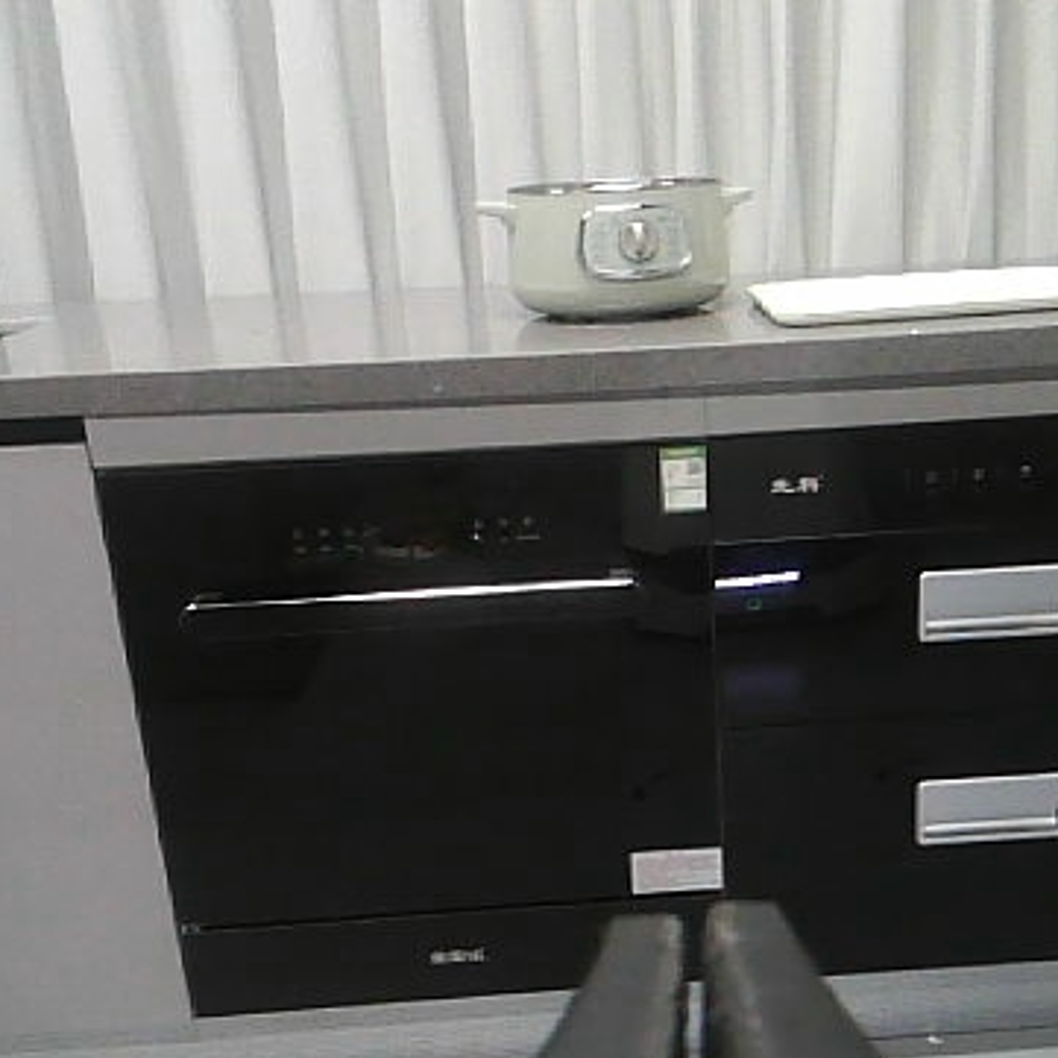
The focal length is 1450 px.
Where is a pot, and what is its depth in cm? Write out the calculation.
Pixel: (602, 247)
Endpoints: (510, 253), (724, 243)
Size in the image = √((724 - 510)² + (253 - 243)²) = 214 px
Real size ≈ 22.7 cm
Distance = focal length × real size / size in the image = 1450 × 22.7 / 214 = 153.8 cm
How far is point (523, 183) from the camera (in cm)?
192.3
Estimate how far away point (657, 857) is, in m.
1.565
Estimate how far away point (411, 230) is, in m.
1.932
